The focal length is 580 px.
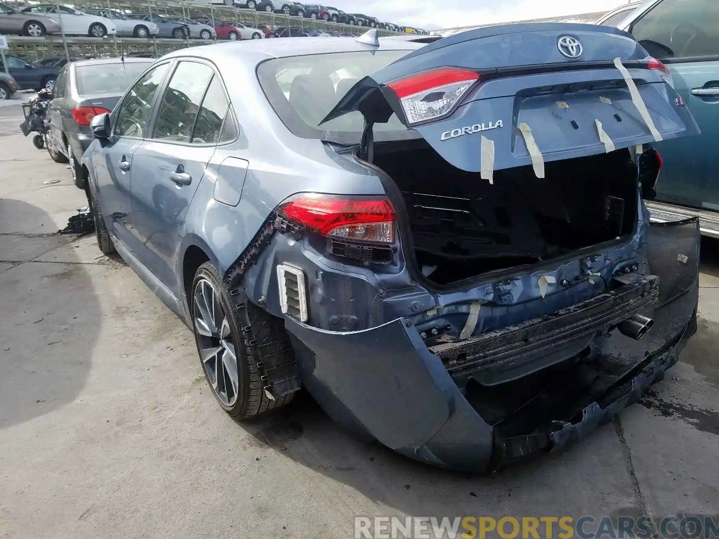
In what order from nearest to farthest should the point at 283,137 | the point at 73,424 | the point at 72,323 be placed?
the point at 283,137, the point at 73,424, the point at 72,323

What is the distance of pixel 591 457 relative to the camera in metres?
2.49

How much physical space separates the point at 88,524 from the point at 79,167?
209 inches

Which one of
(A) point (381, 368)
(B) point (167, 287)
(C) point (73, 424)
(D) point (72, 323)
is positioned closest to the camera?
(A) point (381, 368)

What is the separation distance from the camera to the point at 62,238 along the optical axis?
6.01m

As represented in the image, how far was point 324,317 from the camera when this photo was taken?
2036mm

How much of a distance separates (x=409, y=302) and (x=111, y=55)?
34.9m

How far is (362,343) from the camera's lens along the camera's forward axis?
1.94 meters

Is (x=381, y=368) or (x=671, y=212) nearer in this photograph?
(x=381, y=368)

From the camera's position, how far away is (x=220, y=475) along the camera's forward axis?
2503 mm

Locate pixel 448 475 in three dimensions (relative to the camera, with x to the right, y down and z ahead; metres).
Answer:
(0.37, 0.85, 2.41)

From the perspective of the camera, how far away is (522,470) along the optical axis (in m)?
2.42

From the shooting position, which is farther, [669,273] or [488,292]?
[669,273]

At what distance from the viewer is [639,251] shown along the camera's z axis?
2705 mm

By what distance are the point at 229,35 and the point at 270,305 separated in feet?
112

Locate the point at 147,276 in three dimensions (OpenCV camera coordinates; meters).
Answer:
(-1.37, 0.04, 3.78)

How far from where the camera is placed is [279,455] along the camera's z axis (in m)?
2.61

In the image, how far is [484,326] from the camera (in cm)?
214

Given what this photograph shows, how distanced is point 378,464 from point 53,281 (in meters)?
3.61

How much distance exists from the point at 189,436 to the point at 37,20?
27721mm

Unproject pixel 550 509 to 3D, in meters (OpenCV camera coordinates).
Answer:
(0.73, 0.91, 2.21)

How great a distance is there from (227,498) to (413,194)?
1761mm

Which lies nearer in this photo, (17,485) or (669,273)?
(17,485)
